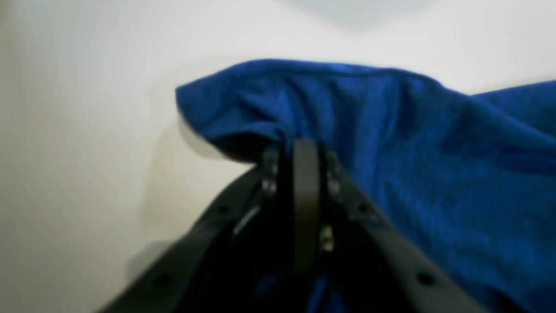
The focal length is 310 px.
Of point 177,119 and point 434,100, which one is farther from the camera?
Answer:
point 177,119
